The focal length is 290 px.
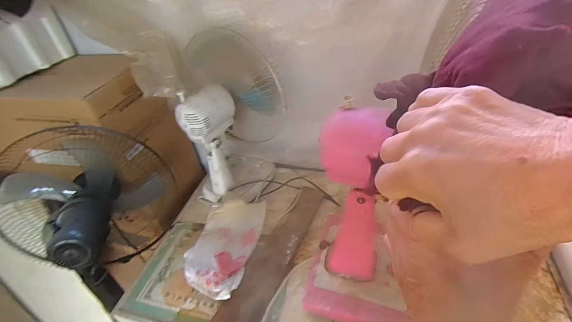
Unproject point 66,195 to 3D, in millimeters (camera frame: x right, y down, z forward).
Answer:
(-608, 96, 800)

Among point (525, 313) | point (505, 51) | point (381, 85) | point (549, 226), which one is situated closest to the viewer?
point (549, 226)

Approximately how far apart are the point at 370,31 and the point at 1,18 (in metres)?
0.94

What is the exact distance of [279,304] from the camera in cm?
62.8

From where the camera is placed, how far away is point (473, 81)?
0.19 m

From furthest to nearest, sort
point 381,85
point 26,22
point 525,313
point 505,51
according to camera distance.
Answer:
point 26,22 > point 525,313 > point 381,85 > point 505,51

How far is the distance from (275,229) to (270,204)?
0.09 metres

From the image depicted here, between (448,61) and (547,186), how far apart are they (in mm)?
109

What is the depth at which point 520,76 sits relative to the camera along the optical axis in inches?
7.02

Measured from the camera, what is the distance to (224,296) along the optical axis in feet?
2.06

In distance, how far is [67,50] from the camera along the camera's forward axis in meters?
0.96

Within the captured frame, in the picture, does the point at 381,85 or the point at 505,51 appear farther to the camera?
the point at 381,85

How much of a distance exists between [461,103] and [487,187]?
0.05 metres

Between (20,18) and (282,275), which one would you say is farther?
(20,18)

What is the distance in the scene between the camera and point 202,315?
638 millimetres

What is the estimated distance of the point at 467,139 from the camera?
150mm

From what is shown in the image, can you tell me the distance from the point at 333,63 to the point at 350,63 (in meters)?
0.04

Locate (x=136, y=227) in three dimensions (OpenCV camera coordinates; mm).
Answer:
(-519, 232, 1000)

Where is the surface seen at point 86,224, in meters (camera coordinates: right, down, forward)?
(-0.429, 0.137, 0.619)

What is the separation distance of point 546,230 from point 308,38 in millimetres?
724

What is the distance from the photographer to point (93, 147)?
669 mm

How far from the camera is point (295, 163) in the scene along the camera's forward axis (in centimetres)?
94.4
